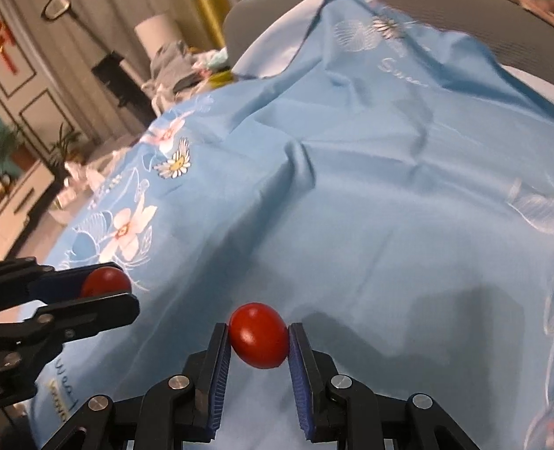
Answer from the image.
Q: The spot at pixel (207, 433) and the spot at pixel (184, 342): which one is nearer to the camera?
A: The spot at pixel (207, 433)
Q: What distance separates the spot at pixel (220, 288) from the spot at pixel (313, 391)?
A: Approx. 4.8 in
Q: I'm trying to tell which is farther from the camera, the spot at pixel (421, 154) or the spot at pixel (101, 316).
A: The spot at pixel (421, 154)
Q: If you stretched a string from the spot at pixel (421, 154) straight to the spot at pixel (398, 286), how long would it be?
A: Approx. 4.4 in
Q: I'm trying to tell which is farther from the camera, the spot at pixel (220, 288) or the spot at pixel (313, 391).
A: The spot at pixel (220, 288)
